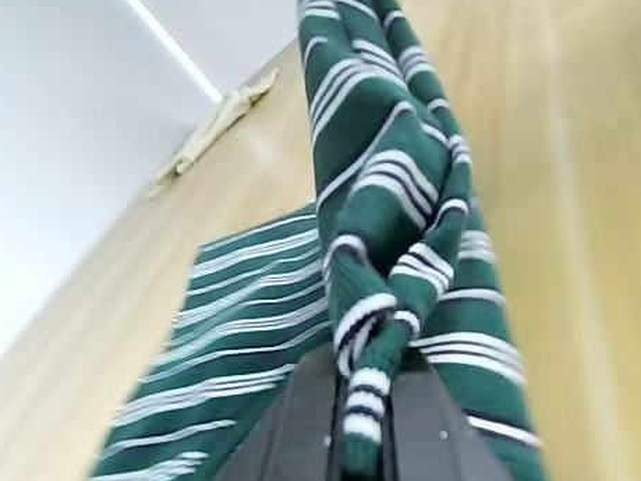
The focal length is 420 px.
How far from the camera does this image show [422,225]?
0.105 meters

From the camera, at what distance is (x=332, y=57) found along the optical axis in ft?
0.432

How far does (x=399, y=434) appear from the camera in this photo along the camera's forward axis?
59 mm

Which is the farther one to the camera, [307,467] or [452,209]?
[452,209]

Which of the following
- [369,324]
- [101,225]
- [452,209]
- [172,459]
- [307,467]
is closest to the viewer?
[307,467]

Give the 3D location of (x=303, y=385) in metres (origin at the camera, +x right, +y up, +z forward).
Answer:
(-0.003, -0.025, 0.072)

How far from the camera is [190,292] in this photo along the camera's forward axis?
0.354 metres

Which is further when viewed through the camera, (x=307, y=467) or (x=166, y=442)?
(x=166, y=442)

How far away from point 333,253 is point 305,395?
0.117 feet

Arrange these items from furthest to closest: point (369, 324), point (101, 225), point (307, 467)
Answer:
point (101, 225) > point (369, 324) > point (307, 467)

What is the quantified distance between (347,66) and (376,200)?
0.047 m

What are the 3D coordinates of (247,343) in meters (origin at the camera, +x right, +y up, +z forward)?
(-0.039, -0.054, 0.220)

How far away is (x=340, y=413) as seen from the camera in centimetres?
6.6

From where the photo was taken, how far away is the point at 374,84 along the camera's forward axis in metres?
0.121

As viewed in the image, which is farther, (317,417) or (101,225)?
(101,225)

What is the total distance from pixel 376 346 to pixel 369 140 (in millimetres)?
63

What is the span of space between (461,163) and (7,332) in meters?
0.782

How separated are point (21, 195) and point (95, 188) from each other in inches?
4.71

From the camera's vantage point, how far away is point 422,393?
0.066 meters

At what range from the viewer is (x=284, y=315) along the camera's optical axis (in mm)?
217

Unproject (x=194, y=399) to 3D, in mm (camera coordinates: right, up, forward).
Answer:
(-65, -82, 214)

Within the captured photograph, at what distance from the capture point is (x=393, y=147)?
0.112 meters
